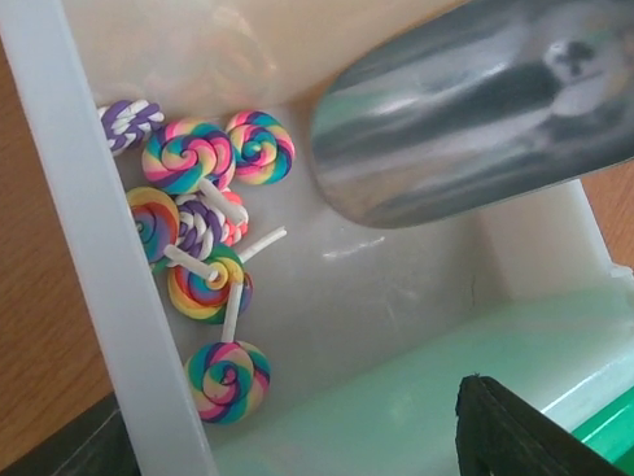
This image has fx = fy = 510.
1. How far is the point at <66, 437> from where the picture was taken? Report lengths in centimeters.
6.8 centimeters
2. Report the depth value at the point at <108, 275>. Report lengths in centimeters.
7.7 centimeters
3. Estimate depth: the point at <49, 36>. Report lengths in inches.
3.2 inches
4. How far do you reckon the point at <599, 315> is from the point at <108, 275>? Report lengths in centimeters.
14.1 centimeters
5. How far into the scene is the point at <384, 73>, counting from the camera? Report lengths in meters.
0.157 meters
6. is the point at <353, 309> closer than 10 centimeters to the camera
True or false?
false
